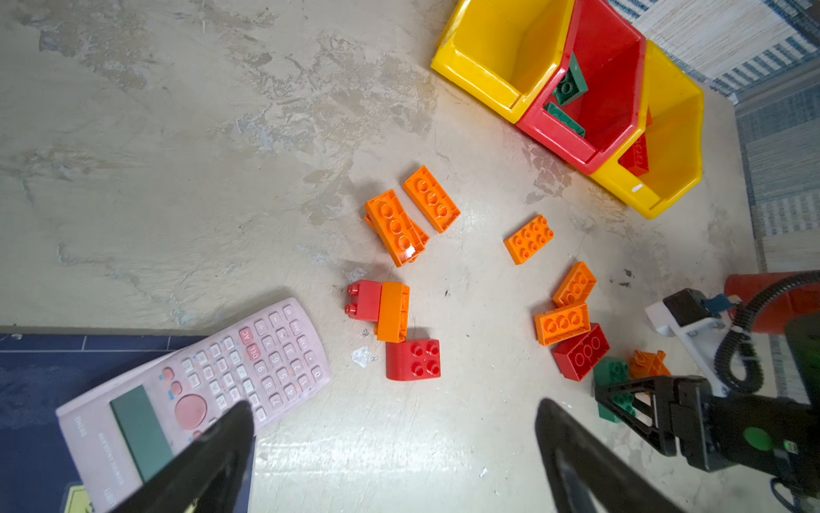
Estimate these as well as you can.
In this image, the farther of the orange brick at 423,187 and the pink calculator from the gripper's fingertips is the orange brick.
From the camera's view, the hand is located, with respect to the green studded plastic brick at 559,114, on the left.
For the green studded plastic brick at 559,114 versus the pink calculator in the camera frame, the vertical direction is up.
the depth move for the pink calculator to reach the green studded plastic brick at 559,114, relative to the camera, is farther
